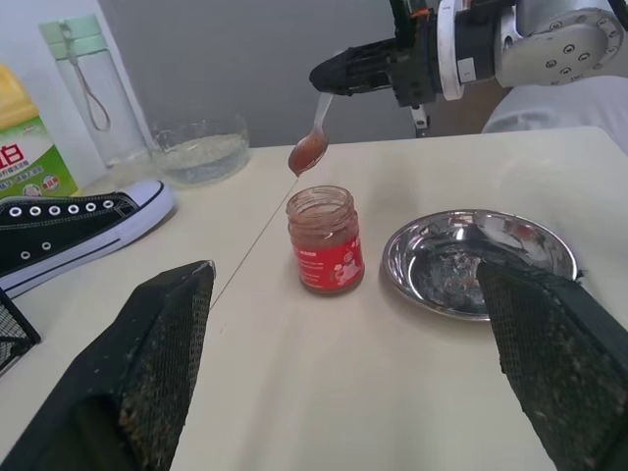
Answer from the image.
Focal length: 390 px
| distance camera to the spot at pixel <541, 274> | 8.0 cm |
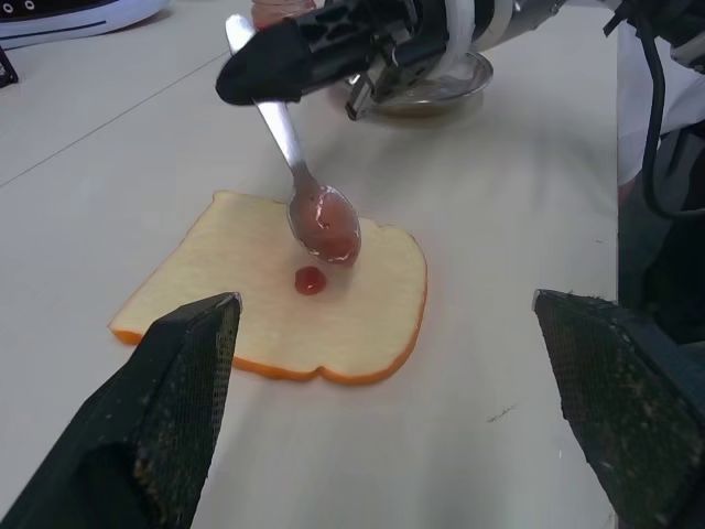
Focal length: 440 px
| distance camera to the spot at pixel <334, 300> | 20.5 cm |
